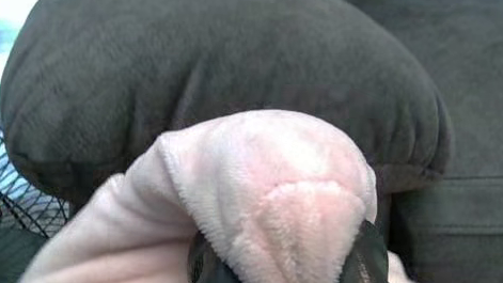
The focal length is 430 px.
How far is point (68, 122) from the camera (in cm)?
18.7
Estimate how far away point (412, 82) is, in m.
0.224
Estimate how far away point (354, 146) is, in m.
0.082
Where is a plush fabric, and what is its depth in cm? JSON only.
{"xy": [153, 41], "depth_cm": 18.8}
